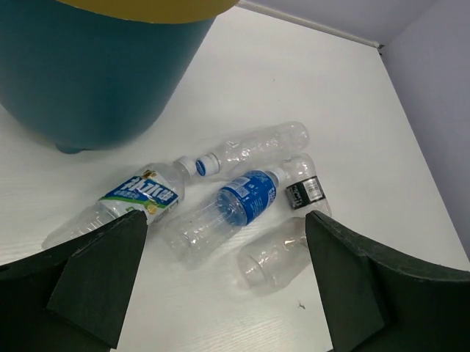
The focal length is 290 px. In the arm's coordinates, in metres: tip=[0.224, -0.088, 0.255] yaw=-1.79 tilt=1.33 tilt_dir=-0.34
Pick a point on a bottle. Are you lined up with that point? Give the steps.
Bottle: at (261, 148)
Spot straight below the gripper: (143, 267)
Offset right in the image ~ 0.147 m
Offset up in the image ~ 0.177 m
Image right, in the arm's axes = (cos(yaw), sin(yaw)) = (cos(-1.79), sin(-1.79)) = (-0.217, -0.976)
Image up, in the arm's axes = (-sin(yaw), cos(yaw)) = (0.976, -0.217)
Move = offset right * image right + offset up * image up = 0.147 * (-0.217, -0.976) + 0.177 * (0.976, -0.217) = (0.141, -0.182) m
New position = tip + move = (0.224, -0.088) + (0.141, -0.182) = (0.365, -0.270) m
Distance to move = sqrt(0.141**2 + (-0.182)**2) = 0.230 m
Lined up (within 0.02 m)? 0.230 >= 0.02, so no
